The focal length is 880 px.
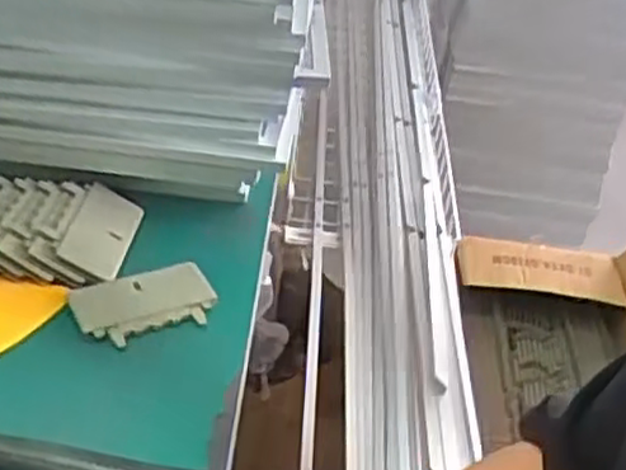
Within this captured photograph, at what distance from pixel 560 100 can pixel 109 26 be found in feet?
4.073

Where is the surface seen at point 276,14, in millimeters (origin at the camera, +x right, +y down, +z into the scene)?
(-23, -140, 556)

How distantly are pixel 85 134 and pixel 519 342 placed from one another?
2.648 feet

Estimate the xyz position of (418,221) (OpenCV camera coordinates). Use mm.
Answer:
(116, -15, 965)

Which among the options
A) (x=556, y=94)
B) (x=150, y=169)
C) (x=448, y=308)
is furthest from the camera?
(x=556, y=94)

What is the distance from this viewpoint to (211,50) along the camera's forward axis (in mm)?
553

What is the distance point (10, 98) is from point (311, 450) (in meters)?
0.696

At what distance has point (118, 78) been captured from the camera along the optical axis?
57.0cm

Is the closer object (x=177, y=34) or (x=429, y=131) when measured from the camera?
(x=177, y=34)

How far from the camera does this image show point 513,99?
1647mm

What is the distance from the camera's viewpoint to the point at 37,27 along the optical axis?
54.5cm

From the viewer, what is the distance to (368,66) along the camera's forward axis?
1.398m

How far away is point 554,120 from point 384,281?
0.799m

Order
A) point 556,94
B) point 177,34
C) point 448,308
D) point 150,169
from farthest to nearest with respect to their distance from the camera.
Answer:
1. point 556,94
2. point 448,308
3. point 150,169
4. point 177,34

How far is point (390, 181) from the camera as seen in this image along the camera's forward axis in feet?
3.358

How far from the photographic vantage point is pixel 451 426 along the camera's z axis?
3.487 ft

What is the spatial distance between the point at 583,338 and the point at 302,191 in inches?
19.71

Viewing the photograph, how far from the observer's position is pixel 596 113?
160.7 cm

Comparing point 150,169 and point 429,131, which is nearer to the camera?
point 150,169

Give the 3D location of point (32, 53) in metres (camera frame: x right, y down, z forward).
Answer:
(-0.178, -0.115, 0.559)

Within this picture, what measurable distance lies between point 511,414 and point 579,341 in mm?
161

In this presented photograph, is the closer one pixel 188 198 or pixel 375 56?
pixel 188 198

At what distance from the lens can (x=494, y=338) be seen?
122.1 cm
